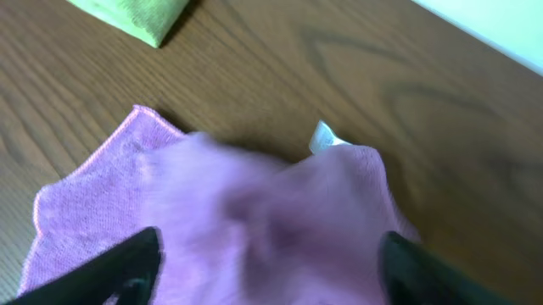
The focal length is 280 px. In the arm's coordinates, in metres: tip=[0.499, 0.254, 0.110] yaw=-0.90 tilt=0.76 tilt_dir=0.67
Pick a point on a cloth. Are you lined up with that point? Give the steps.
Cloth: pixel (274, 225)
Where the gripper would land if lowered straight down: (269, 249)
Offset right in the picture: about 0.003 m
Offset up in the picture: about 0.015 m
Picture right, in the arm's axes = (cos(yaw), sin(yaw)) = (cos(-0.90), sin(-0.90)) = (0.622, -0.783)
Picture up, in the arm's axes = (-sin(yaw), cos(yaw)) = (0.783, 0.622)
Move = offset right * picture right + offset up * picture up = 0.003 * (0.622, -0.783) + 0.015 * (0.783, 0.622) = (0.014, 0.007) m
Goal = tip + move = (0.499, 0.254) + (0.014, 0.007) = (0.513, 0.261) m
Distance to move = sqrt(0.014^2 + 0.007^2) = 0.016 m
Lined up (within 0.02 m)? 0.016 < 0.02, so yes
